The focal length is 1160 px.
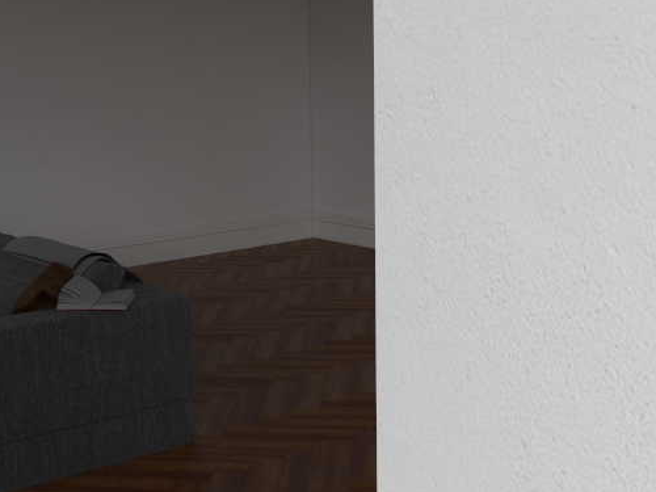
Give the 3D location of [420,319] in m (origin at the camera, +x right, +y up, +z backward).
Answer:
(0.06, -0.05, -0.80)

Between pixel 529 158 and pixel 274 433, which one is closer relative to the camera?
pixel 529 158

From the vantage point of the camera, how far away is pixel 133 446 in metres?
4.75

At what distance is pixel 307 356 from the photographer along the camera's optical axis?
630 centimetres

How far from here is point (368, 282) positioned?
8.14 m

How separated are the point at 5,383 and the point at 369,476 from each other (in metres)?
1.45

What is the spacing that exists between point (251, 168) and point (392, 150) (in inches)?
343

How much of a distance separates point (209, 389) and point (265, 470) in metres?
1.13

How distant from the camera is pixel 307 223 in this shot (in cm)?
993

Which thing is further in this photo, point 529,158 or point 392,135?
point 392,135

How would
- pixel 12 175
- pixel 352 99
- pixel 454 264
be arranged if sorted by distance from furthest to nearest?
1. pixel 352 99
2. pixel 12 175
3. pixel 454 264

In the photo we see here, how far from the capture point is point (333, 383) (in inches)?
228

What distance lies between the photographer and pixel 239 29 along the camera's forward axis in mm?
9204

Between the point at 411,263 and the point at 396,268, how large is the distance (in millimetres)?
14

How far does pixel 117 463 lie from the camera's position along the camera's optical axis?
15.4ft

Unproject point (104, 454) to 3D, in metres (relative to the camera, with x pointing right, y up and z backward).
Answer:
(-0.90, -0.84, -4.66)

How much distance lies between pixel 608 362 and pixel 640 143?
13 centimetres

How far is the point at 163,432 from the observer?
191 inches

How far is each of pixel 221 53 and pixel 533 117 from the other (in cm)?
858

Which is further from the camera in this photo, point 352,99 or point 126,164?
point 352,99

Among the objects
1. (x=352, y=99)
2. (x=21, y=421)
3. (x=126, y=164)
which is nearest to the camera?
(x=21, y=421)

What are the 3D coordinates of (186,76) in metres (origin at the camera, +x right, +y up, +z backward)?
(-1.09, 1.31, -8.93)

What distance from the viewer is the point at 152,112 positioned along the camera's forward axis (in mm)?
8763
